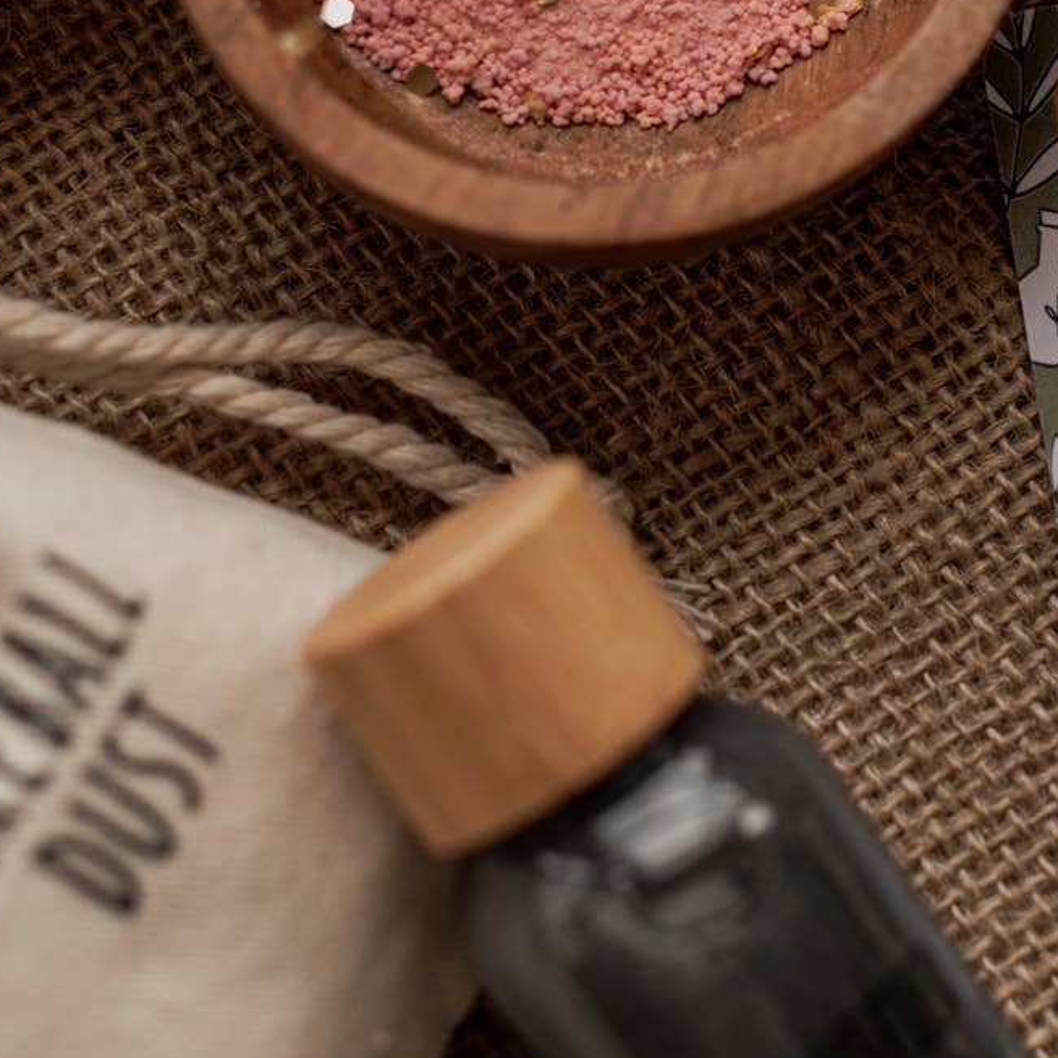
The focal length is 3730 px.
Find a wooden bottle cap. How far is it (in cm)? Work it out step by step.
Position in the image: (503, 660)
Opposite edges: (377, 770), (634, 549)
Size in pixels = sqrt((634 - 377)^2 + (770 - 549)^2) = 339 px
Real size: about 2.5 cm
Depth = focal length * real size / size in pixels = 3730 * 2.5 / 339 = 27.5 cm
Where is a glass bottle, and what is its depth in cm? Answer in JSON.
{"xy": [733, 989], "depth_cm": 27.7}
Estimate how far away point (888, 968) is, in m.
0.283
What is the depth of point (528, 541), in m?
0.273
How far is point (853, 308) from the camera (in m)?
0.324
